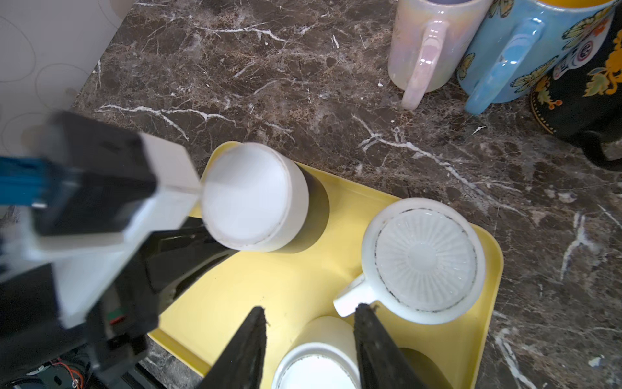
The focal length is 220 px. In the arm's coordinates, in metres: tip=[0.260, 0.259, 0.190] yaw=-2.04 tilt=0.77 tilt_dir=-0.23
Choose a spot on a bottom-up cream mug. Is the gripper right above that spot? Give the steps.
Bottom-up cream mug: pixel (316, 364)
Spot straight below the gripper: (340, 278)
Gap right in the picture ~ -0.015 m
Gap up in the picture ~ -0.055 m
Picture right, in the arm's axes = (cos(yaw), sin(yaw)) = (cos(-2.04), sin(-2.04)) = (-0.452, -0.892)
Picture up, in the arm's axes = (-sin(yaw), cos(yaw)) = (0.892, -0.452)
Move = gap right * picture right + gap up * picture up = -0.015 * (-0.452, -0.892) + (-0.055) * (0.892, -0.452) = (-0.042, 0.038) m
Target = tip + move = (0.260, 0.259) + (-0.042, 0.038) = (0.218, 0.297) m
Length of the move = sqrt((-0.042)**2 + 0.038**2) = 0.057 m
Lined up (within 0.02 m)? 0.057 >= 0.02, so no
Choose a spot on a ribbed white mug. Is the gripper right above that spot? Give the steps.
Ribbed white mug: pixel (423, 263)
Spot straight below the gripper: (340, 278)
Gap right in the picture ~ 0.072 m
Gap up in the picture ~ 0.019 m
Picture right, in the arm's axes = (cos(yaw), sin(yaw)) = (cos(-2.04), sin(-2.04)) = (-0.452, -0.892)
Picture up, in the arm's axes = (-sin(yaw), cos(yaw)) = (0.892, -0.452)
Move = gap right * picture right + gap up * picture up = 0.072 * (-0.452, -0.892) + 0.019 * (0.892, -0.452) = (-0.016, -0.073) m
Target = tip + move = (0.260, 0.259) + (-0.016, -0.073) = (0.244, 0.186) m
Length of the move = sqrt((-0.016)**2 + (-0.073)**2) = 0.075 m
Lined up (within 0.02 m)? 0.075 >= 0.02, so no
